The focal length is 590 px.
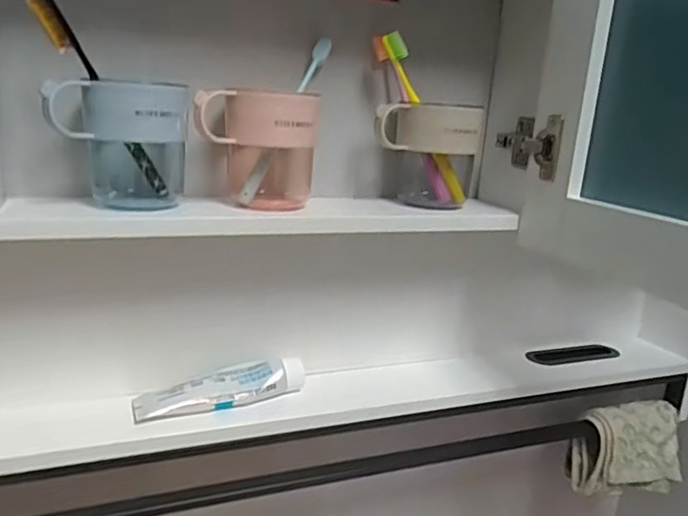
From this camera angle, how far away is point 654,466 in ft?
2.434

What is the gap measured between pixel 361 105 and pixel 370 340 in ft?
0.896

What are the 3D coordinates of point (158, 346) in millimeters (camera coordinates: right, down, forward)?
(-204, 97, 641)

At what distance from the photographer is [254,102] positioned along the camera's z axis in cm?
49.3

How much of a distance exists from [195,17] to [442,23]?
0.904 ft

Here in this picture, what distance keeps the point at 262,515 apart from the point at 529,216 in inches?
20.93

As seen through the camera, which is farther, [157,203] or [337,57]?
[337,57]

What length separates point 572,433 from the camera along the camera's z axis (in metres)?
0.750

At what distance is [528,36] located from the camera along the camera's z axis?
0.589 metres

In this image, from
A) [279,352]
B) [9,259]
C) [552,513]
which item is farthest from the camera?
[552,513]

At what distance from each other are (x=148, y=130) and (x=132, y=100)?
0.026 meters

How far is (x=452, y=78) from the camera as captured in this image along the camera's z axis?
687mm

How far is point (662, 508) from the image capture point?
2.689 feet

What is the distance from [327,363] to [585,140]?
36.3 cm

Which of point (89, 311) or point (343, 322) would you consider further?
point (343, 322)

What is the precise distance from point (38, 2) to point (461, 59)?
446mm

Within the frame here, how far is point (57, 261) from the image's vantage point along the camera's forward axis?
60.6 cm

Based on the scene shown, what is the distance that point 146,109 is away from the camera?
46.2 centimetres

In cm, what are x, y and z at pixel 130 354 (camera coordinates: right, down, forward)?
(-23.1, 10.5, 63.1)

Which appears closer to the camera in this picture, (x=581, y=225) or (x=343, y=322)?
(x=581, y=225)

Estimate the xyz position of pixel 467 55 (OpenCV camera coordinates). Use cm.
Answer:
(14.1, -23.2, 67.5)

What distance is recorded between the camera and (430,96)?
68.9cm

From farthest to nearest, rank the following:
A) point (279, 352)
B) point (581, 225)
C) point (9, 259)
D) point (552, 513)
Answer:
point (552, 513) → point (279, 352) → point (9, 259) → point (581, 225)
